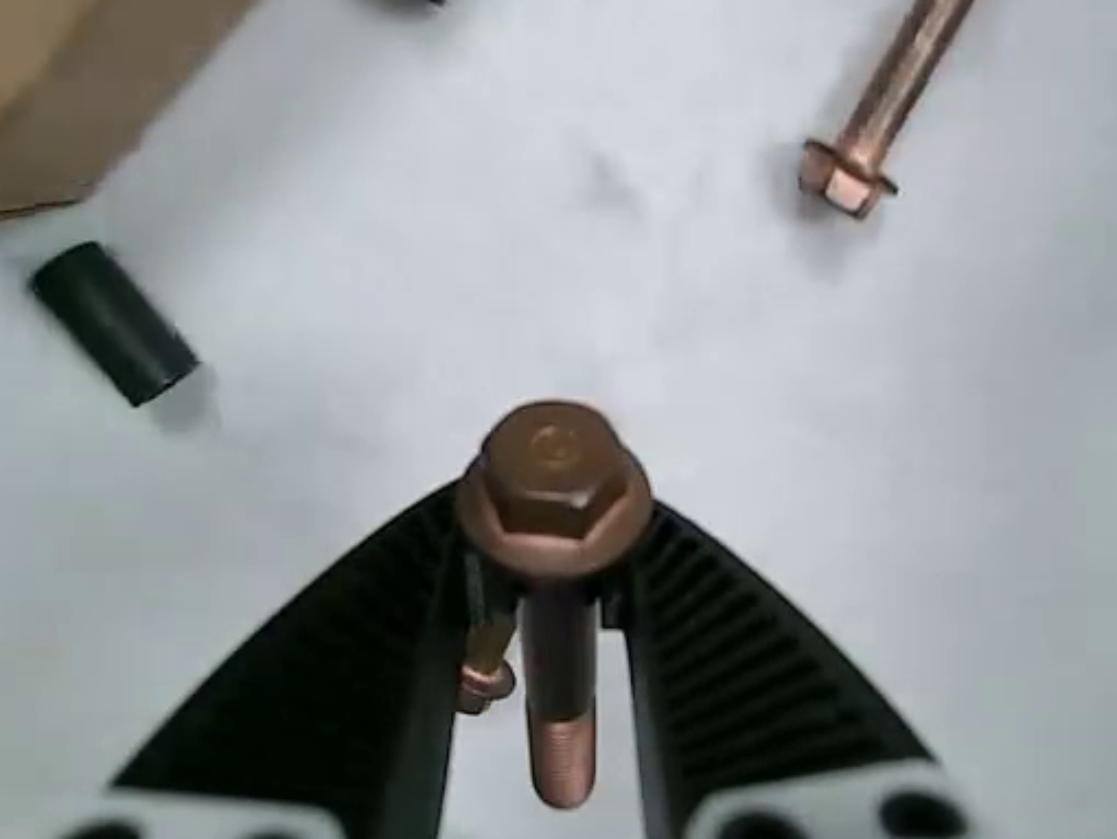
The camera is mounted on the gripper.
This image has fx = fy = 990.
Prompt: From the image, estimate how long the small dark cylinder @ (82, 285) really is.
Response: around 3.3 cm

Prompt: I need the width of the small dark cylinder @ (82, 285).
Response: around 1.5 cm

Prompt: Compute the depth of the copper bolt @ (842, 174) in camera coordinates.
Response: around 18.3 cm

